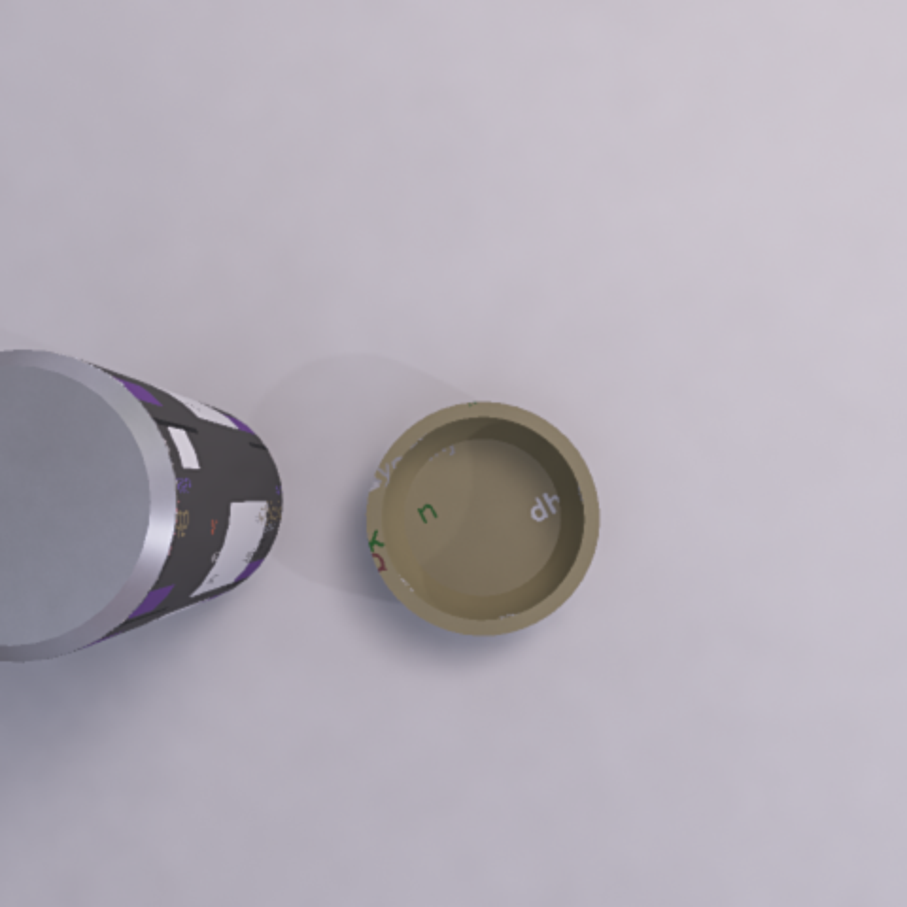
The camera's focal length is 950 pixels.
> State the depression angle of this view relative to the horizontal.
87 deg
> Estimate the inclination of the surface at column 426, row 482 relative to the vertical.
89 deg
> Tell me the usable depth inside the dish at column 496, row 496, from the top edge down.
1.7cm
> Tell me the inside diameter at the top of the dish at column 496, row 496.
6.4cm
